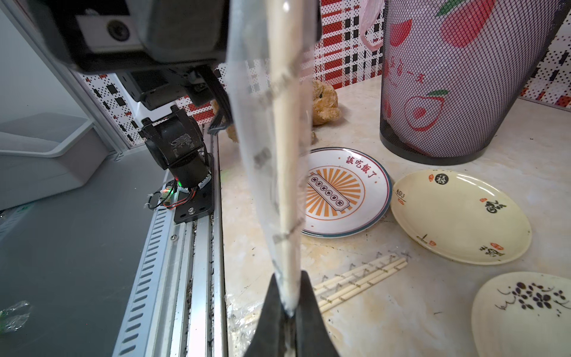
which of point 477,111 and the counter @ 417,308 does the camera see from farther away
point 477,111
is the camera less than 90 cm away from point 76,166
yep
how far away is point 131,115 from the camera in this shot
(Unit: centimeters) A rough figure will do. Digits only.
60
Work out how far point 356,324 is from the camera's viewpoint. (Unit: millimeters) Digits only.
213
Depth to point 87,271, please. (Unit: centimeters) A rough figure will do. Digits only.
32
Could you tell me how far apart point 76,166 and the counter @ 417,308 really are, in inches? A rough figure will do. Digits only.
29
